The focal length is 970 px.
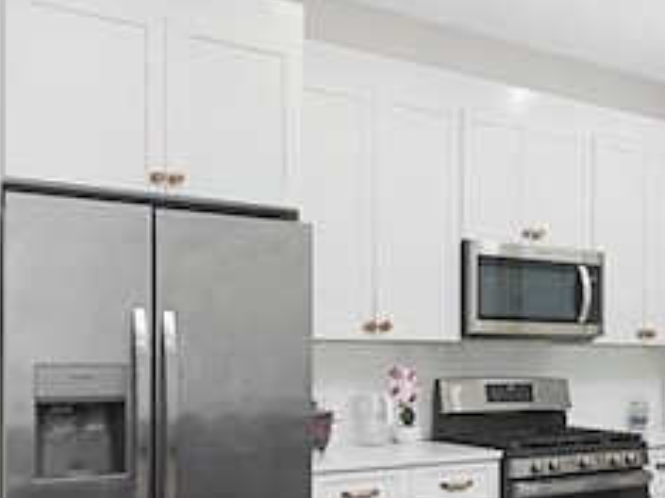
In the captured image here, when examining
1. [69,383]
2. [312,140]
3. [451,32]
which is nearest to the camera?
[69,383]

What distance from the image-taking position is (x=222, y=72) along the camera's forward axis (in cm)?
346

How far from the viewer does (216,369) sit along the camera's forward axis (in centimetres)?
325

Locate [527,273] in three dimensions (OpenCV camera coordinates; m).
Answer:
(0.89, 0.11, 4.34)

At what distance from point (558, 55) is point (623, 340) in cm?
153

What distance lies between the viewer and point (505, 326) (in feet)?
13.9

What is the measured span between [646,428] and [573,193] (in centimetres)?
140

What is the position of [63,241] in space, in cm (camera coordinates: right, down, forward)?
(-77, -1, 312)

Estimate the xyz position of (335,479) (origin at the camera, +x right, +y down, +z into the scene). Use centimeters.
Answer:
(2, 84, 352)

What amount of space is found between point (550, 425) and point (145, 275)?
2213 mm

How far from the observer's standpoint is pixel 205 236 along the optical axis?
3299mm

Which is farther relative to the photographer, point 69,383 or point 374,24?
point 374,24

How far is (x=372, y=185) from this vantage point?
13.4ft

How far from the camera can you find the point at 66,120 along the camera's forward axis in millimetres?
3228

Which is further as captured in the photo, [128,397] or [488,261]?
[488,261]

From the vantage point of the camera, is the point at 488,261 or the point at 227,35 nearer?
the point at 227,35

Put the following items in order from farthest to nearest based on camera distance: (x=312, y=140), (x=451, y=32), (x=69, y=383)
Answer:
(x=451, y=32) → (x=312, y=140) → (x=69, y=383)

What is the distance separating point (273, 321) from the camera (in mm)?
3352

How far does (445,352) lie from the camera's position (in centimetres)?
450

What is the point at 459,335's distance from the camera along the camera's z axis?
13.8 feet

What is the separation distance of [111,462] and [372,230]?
1438mm

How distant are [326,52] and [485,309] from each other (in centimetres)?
126

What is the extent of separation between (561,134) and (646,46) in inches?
28.7
